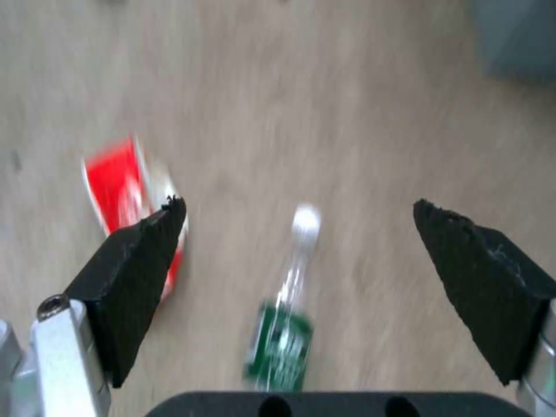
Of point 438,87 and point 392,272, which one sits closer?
point 392,272

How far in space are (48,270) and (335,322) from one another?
0.351m

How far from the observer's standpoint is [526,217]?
38.7 centimetres

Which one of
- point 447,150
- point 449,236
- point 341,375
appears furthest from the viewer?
point 447,150

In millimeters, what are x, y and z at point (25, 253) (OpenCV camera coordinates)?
(-314, 42, 346)

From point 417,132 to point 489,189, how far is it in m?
0.114

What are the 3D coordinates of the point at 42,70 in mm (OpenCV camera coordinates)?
(-365, -160, 431)

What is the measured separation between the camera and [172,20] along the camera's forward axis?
1.550ft

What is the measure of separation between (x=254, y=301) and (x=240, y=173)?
13.3 centimetres

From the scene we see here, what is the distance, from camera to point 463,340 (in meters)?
0.335

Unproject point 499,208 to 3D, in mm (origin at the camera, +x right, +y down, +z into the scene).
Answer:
(304, 0, 390)

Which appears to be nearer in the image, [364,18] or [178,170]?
[178,170]

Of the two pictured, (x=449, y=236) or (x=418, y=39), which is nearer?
(x=449, y=236)

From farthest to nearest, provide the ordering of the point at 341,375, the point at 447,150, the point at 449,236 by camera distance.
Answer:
the point at 447,150 → the point at 341,375 → the point at 449,236

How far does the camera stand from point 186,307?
13.15 inches

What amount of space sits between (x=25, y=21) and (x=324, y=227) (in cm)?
54.0

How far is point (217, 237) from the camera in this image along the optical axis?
36.2 centimetres

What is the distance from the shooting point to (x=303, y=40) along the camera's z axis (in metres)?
0.472

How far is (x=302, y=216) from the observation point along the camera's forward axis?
14.66 inches

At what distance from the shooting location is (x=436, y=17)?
1.648 feet

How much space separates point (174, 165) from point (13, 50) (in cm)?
30.8

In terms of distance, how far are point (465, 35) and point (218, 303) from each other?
52.8cm

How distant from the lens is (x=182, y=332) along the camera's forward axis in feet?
1.067
